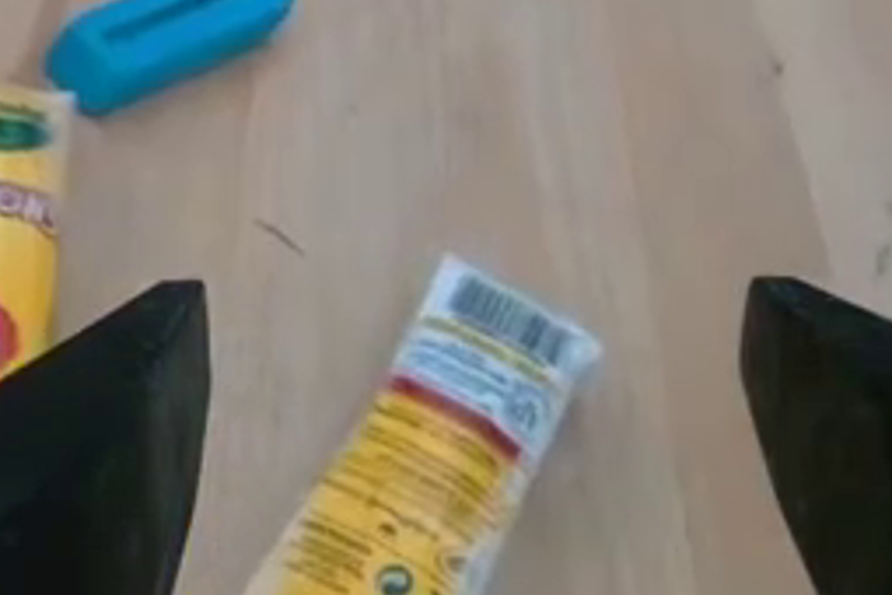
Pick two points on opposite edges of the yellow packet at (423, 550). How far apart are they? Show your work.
Actual size ≈ 3.3 cm
Endpoints: (314, 483), (484, 588)
Size in pixels = √((484 - 314)² + (588 - 483)²) = 200 px
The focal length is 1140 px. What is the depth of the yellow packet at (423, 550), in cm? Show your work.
Depth = focal length · actual size / size in pixels = 1140 · 3.3 / 200 = 18.8 cm
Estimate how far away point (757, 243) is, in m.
0.269
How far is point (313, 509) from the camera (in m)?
0.189
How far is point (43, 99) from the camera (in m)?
0.230
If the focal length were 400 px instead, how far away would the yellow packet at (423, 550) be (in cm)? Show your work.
Depth = focal length · actual size / size in pixels = 400 · 3.3 / 200 = 6.6 cm
